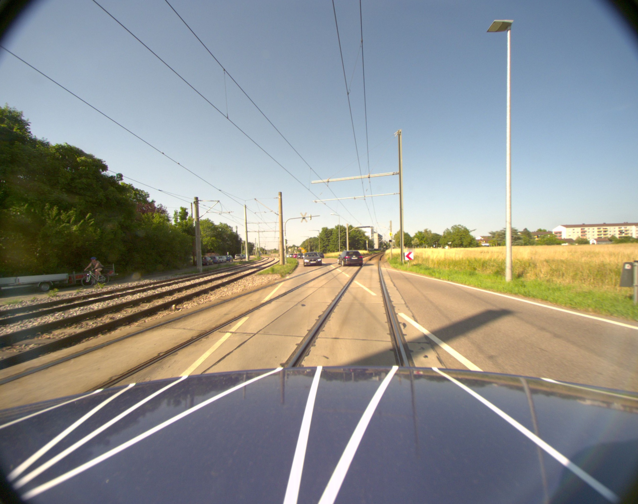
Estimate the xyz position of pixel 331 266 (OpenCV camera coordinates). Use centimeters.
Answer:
(105, 110, 2078)

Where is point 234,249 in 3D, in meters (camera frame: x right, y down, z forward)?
(-29.92, -1.86, 78.24)

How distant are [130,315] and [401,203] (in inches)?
684

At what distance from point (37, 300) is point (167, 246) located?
16.2m

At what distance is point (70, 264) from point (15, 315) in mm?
16699

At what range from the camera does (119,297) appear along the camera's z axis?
9448 millimetres

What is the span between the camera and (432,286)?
28.3ft

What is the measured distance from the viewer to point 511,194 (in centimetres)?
737

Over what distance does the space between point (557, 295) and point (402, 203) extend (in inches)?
510

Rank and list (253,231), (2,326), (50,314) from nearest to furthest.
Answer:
(2,326)
(50,314)
(253,231)

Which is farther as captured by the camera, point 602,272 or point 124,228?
point 124,228

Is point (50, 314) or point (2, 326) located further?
point (50, 314)

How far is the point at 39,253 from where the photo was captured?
559 inches

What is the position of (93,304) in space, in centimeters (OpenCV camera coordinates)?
(-844, 185, 835)

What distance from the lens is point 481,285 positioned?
7.53m

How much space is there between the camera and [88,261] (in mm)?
17090

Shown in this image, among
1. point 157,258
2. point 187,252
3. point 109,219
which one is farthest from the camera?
point 187,252

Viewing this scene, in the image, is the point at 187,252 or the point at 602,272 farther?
the point at 187,252

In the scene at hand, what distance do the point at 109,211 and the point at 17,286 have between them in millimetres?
9285

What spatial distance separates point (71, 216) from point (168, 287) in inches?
320

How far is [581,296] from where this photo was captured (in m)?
5.39

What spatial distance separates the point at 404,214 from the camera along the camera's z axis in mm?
17686

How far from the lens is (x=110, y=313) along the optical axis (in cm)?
692
